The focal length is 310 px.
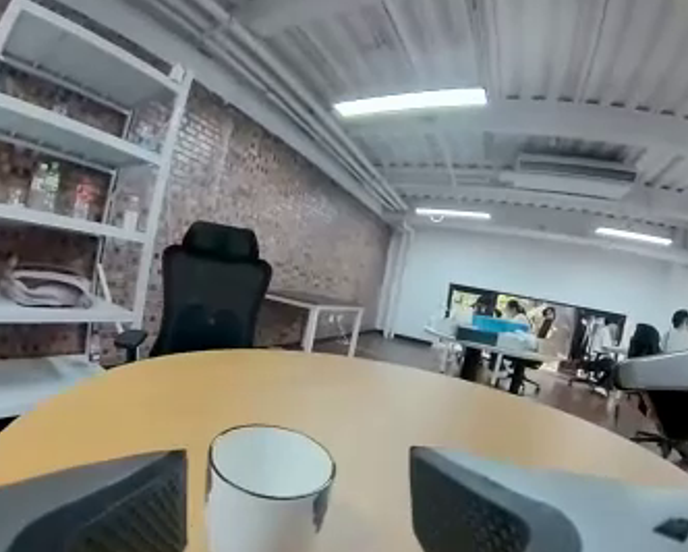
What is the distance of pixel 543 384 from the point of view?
399.1 centimetres

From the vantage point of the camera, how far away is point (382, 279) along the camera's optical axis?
5773 millimetres

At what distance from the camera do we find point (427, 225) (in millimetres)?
5412

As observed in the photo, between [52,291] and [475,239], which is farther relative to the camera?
[475,239]

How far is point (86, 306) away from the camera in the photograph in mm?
1108

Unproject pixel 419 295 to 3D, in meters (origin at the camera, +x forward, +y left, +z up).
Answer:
(5.495, -1.331, -0.340)

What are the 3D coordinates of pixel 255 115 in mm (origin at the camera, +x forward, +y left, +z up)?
(2599, 762, 1462)

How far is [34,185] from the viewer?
91.3cm

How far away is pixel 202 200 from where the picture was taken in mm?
2248

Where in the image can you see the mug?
(264, 507)

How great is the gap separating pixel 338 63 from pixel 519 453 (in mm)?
3021

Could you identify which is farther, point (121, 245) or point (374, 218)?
point (374, 218)

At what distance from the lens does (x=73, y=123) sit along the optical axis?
91.4 cm

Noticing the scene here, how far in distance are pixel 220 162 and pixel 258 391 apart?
235.4cm

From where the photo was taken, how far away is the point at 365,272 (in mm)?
5403

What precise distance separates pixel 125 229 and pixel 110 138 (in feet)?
1.374

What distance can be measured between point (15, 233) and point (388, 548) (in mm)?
2016

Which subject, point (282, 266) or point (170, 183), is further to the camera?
point (282, 266)
